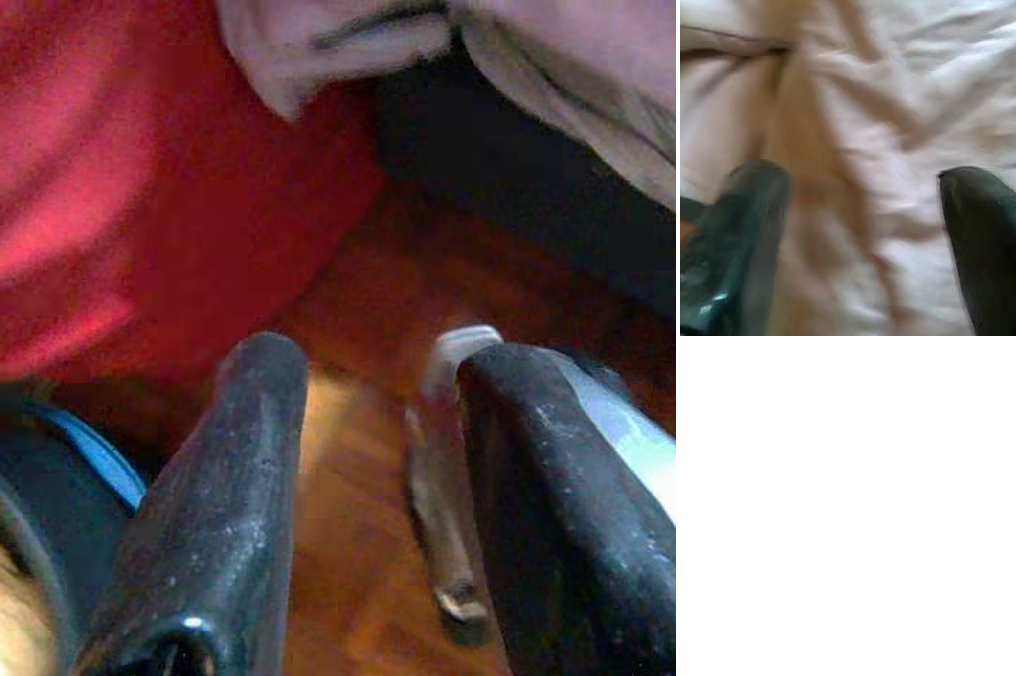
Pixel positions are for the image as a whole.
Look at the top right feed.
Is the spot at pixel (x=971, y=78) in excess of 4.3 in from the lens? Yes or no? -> yes
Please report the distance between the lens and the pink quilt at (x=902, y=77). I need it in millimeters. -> Roughly 171 mm from the viewpoint.
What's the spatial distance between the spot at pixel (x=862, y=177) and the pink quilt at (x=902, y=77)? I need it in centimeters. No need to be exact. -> Approximately 5 cm.
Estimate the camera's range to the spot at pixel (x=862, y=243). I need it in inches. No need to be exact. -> 7 in.
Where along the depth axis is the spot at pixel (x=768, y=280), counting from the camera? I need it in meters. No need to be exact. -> It's about 0.08 m away.
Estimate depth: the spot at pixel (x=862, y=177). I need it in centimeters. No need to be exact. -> Its depth is about 17 cm.
